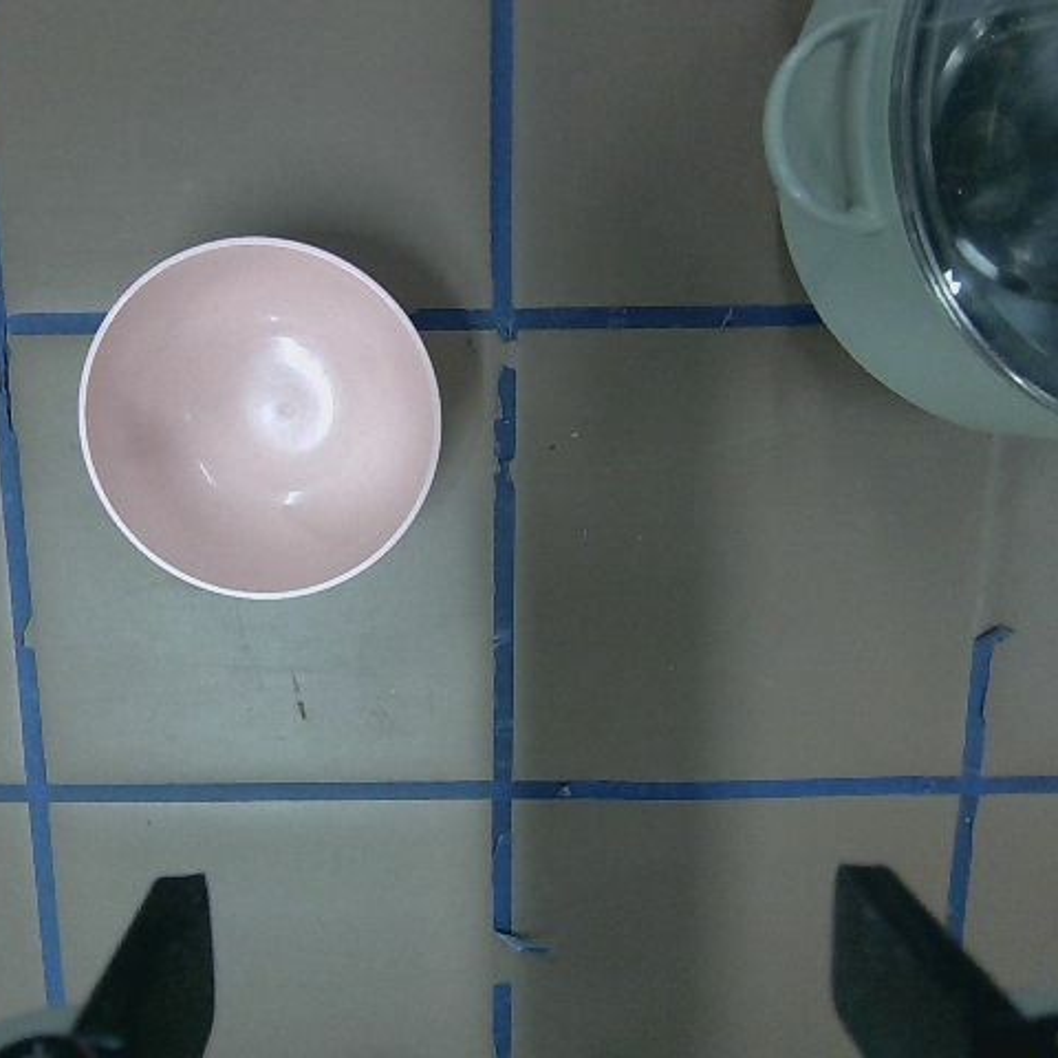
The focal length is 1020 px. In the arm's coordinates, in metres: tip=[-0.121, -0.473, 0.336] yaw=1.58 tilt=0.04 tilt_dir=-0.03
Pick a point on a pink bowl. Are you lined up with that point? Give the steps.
Pink bowl: pixel (261, 402)
Where the gripper would land: (467, 542)
Offset right in the picture ≈ -0.095 m
Offset up in the picture ≈ 0.071 m
Picture right, in the arm's axes = (cos(yaw), sin(yaw)) = (cos(1.58), sin(1.58)) = (-0.009, 1.000)
Picture up, in the arm's axes = (-sin(yaw), cos(yaw)) = (-1.000, -0.009)
Move = offset right × picture right + offset up × picture up = -0.095 × (-0.009, 1.000) + 0.071 × (-1.000, -0.009) = (-0.070, -0.096) m
Goal = tip + move = (-0.121, -0.473) + (-0.070, -0.096) = (-0.191, -0.569) m
Distance to move = √((-0.070)² + (-0.096)²) = 0.119 m
Lined up (within 0.02 m)? 0.119 ≥ 0.02, so no
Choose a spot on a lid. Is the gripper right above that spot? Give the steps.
Lid: pixel (1015, 89)
Where the gripper would land: (467, 542)
Offset right in the picture ≈ 0.226 m
Offset up in the picture ≈ 0.192 m
Picture right, in the arm's axes = (cos(yaw), sin(yaw)) = (cos(1.58), sin(1.58)) = (-0.009, 1.000)
Picture up, in the arm's axes = (-sin(yaw), cos(yaw)) = (-1.000, -0.009)
Move = offset right × picture right + offset up × picture up = 0.226 × (-0.009, 1.000) + 0.192 × (-1.000, -0.009) = (-0.194, 0.224) m
Goal = tip + move = (-0.121, -0.473) + (-0.194, 0.224) = (-0.315, -0.249) m
Distance to move = √((-0.194)² + 0.224²) = 0.296 m
Lined up (within 0.02 m)? 0.296 ≥ 0.02, so no
